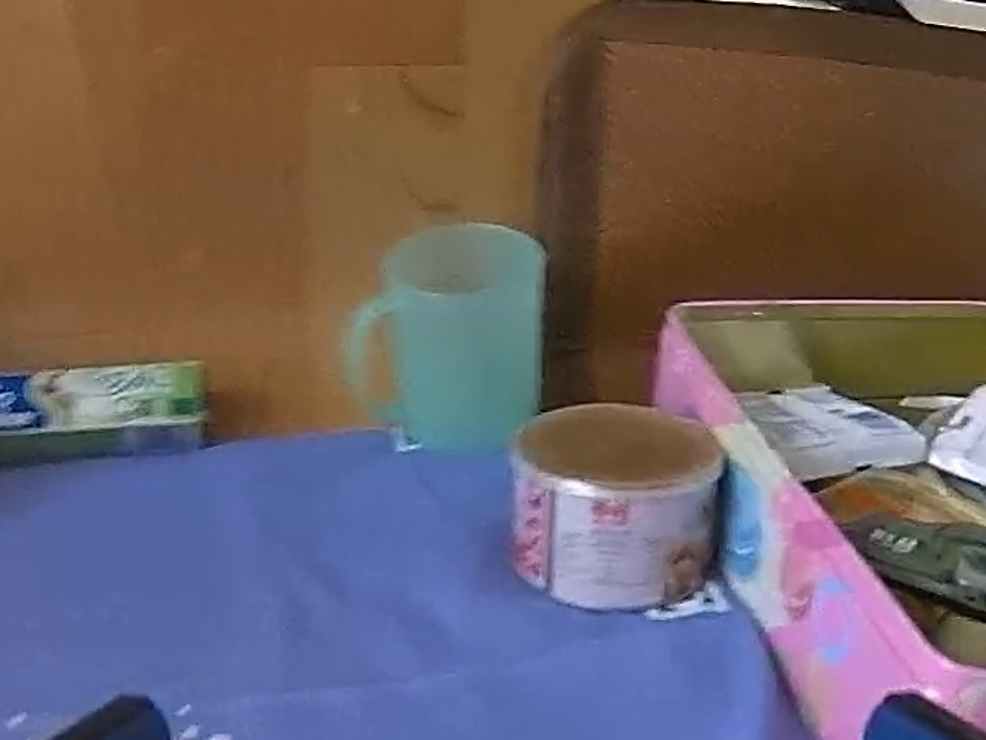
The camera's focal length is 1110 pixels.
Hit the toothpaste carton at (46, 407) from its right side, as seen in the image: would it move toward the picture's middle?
no
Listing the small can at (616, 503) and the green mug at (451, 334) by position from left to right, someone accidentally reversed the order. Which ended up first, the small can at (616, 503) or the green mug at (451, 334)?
the small can
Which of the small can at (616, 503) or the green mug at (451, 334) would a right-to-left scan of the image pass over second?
the green mug
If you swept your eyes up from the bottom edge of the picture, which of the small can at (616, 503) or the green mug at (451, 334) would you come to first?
the small can
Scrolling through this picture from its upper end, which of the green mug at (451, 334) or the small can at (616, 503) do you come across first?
the green mug
